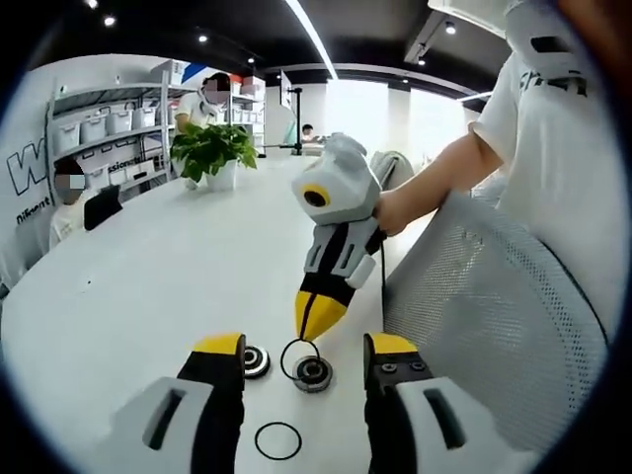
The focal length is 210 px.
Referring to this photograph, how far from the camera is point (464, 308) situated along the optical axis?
164 mm

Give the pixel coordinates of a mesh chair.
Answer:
(494, 325)

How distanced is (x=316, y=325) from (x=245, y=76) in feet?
17.919

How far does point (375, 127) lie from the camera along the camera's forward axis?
4701 millimetres

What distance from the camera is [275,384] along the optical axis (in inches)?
7.18

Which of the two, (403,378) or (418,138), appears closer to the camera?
(403,378)

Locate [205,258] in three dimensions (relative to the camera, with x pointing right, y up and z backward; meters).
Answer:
(-0.216, -0.037, -0.383)

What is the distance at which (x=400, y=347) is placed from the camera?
8.7cm

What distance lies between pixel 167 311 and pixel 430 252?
39.8cm

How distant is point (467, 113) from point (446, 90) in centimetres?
92.2

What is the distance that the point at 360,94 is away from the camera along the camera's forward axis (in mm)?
4400

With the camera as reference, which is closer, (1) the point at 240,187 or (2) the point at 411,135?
(1) the point at 240,187

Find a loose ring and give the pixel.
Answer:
(260, 440)

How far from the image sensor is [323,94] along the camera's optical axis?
4603mm

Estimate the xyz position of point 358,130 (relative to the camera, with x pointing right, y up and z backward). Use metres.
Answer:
(1.216, 2.853, -4.821)

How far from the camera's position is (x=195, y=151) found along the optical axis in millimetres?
661

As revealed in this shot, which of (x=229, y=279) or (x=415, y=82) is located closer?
(x=229, y=279)

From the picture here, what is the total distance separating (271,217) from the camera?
1.846ft

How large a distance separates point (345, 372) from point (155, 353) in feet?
0.798

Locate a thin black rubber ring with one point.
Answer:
[283, 358]
